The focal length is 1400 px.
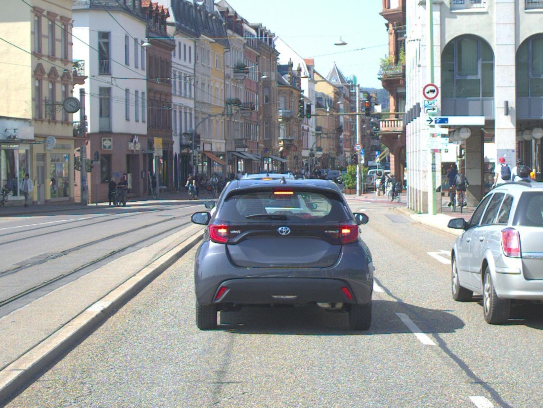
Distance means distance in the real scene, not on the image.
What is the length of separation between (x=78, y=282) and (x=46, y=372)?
8819 mm

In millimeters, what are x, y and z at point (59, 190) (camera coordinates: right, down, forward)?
(-11851, -757, 78434)

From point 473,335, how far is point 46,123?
64.2 m

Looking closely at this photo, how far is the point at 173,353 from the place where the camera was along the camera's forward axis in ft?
39.7

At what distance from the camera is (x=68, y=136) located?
7785cm

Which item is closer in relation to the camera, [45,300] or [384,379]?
[384,379]

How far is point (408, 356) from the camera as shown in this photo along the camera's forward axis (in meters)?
11.8

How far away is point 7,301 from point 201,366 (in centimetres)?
572

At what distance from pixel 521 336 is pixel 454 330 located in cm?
72

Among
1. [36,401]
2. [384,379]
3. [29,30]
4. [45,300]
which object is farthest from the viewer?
[29,30]

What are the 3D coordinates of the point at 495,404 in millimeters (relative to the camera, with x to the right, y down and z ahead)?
(1501, 1333, 9363)

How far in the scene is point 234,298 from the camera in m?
13.1

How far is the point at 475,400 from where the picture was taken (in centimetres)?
959

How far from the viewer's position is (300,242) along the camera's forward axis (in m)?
13.3

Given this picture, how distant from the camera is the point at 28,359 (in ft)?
35.4

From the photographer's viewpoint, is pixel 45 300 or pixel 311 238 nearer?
pixel 311 238

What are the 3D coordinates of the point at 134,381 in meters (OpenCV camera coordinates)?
(-1.02, 1.31, 10.41)

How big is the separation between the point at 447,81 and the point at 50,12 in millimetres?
30278

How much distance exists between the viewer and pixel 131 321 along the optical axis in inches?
569

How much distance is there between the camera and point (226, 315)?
43.9ft

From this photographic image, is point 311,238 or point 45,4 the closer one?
point 311,238

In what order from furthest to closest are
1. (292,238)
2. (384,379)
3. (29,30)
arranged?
(29,30), (292,238), (384,379)

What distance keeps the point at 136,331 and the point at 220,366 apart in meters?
2.74
